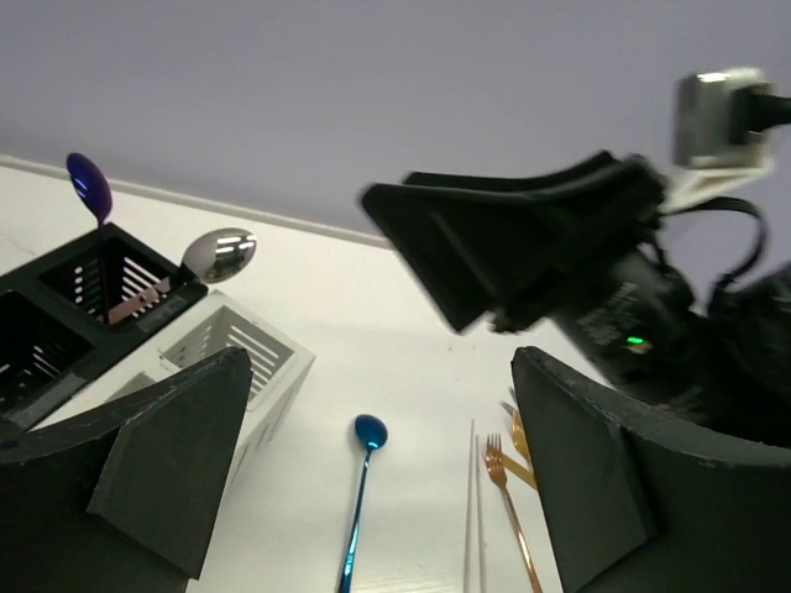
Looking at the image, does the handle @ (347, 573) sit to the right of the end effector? nope
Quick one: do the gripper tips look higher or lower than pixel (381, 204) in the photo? lower
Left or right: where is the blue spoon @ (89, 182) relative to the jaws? left
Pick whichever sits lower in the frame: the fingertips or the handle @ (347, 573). the handle @ (347, 573)
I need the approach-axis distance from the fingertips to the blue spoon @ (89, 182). 23.6 centimetres
